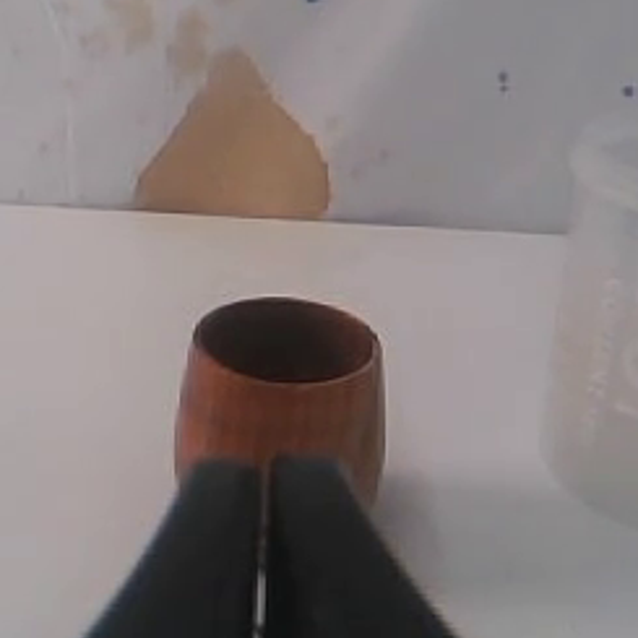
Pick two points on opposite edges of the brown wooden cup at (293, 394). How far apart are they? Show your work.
Physical size ≈ 7.1 cm
Endpoints: (184, 379), (385, 407)
Size in the image = √((385 - 184)² + (407 - 379)²) = 203 px
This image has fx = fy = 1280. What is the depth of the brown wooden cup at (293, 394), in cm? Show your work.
Depth = focal length · physical size / size in the image = 1280 · 7.1 / 203 = 44.8 cm
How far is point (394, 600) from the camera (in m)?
0.09
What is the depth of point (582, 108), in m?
0.74
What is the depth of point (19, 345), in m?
0.60
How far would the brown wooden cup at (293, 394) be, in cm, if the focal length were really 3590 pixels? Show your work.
Depth = focal length · physical size / size in the image = 3590 · 7.1 / 203 = 125.6 cm
